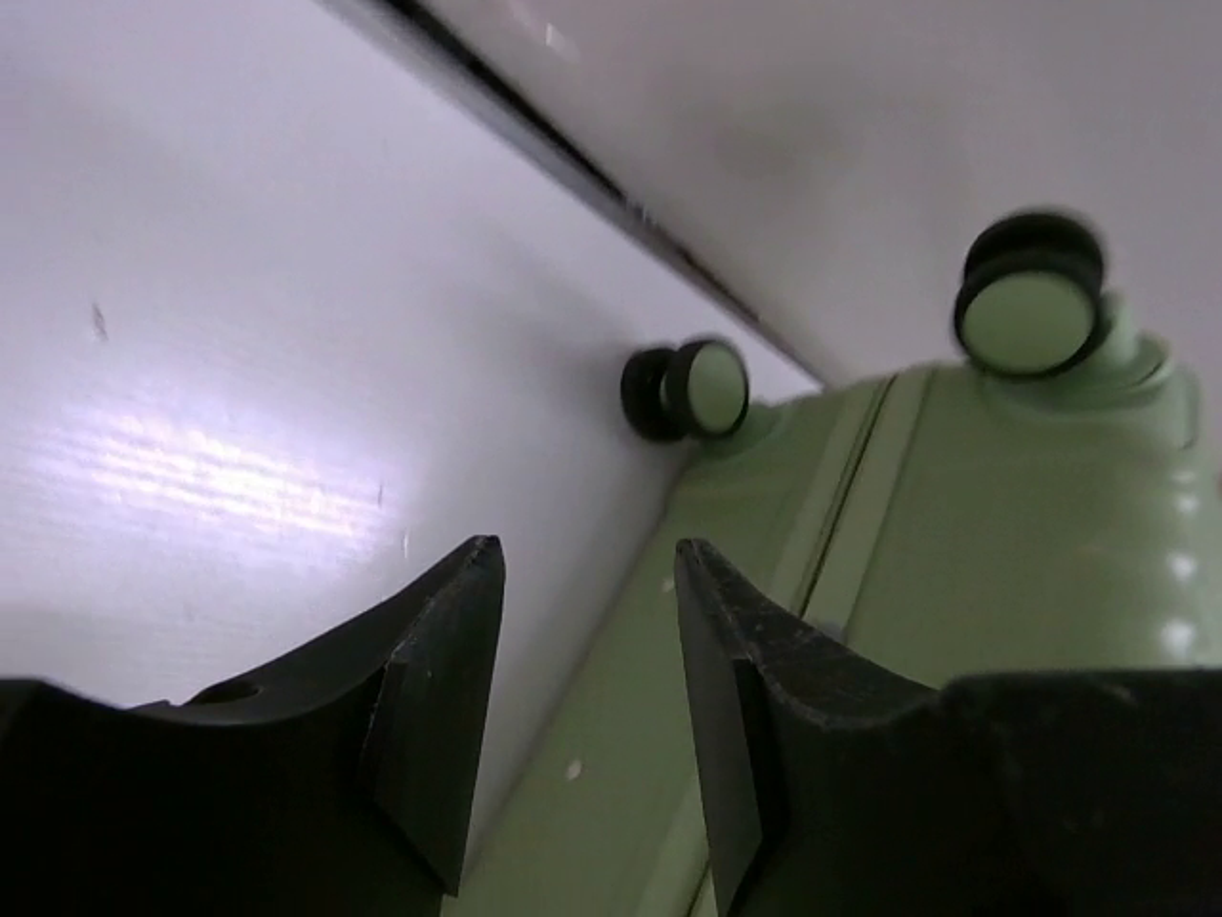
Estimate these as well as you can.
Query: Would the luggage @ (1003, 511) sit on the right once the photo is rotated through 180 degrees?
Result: No.
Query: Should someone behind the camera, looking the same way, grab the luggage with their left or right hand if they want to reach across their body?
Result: Left.
